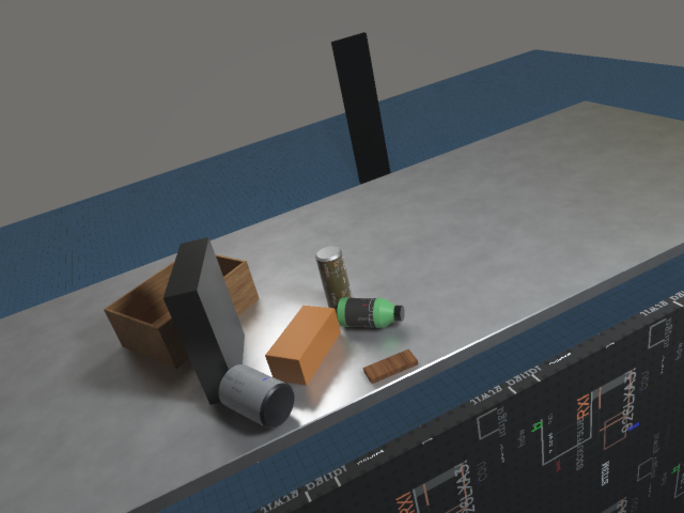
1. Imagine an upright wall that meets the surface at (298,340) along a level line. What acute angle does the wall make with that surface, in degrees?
about 90°
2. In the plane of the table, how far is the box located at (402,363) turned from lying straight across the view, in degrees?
about 20°
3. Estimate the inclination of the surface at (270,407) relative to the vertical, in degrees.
about 1°
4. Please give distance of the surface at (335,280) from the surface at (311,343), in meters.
about 0.155 m
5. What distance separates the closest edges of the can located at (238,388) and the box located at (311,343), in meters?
about 0.027 m
